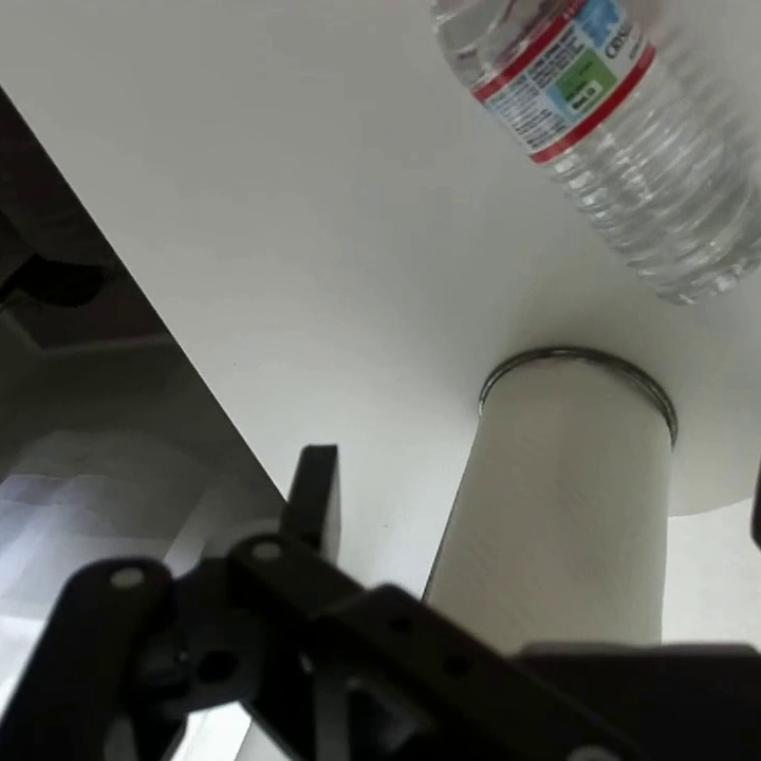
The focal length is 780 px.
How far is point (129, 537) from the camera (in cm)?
111.6
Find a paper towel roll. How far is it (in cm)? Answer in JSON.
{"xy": [570, 519], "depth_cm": 40.0}
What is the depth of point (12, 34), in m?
0.429
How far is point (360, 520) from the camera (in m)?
0.677
